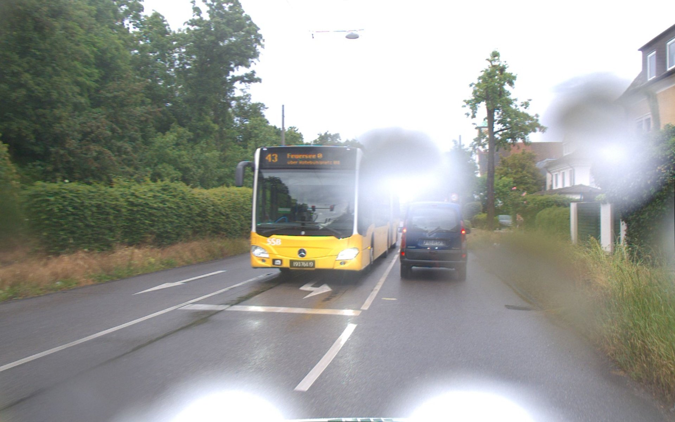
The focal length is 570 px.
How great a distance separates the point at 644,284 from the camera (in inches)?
227

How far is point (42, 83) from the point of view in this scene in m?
21.5

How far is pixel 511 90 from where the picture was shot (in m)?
29.5

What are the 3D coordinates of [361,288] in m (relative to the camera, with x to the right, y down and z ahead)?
(0.39, 1.61, 11.91)

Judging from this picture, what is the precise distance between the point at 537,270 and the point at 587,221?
38.1ft

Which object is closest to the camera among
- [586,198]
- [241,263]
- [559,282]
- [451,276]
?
[559,282]

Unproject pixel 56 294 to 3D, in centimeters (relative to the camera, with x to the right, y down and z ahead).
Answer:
(-533, 154, 1055)

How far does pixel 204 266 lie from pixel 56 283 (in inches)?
220

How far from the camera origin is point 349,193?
1360cm

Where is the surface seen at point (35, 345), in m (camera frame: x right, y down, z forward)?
(-3.35, 1.43, 6.18)

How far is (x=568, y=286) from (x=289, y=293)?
4830mm

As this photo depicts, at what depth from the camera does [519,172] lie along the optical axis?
70.2 meters

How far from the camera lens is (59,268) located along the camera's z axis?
11.9 m

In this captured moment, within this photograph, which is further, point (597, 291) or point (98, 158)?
point (98, 158)

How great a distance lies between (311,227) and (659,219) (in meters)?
8.36

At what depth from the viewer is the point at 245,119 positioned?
78.2 meters

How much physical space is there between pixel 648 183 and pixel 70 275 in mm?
13596

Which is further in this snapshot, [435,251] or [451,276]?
[451,276]

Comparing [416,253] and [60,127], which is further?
[60,127]

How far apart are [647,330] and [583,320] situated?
2274 millimetres

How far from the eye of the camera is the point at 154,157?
2873 centimetres

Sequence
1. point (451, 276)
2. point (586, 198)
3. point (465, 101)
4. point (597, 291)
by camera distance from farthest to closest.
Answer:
point (465, 101) → point (586, 198) → point (451, 276) → point (597, 291)

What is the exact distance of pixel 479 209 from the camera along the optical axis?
6563 centimetres
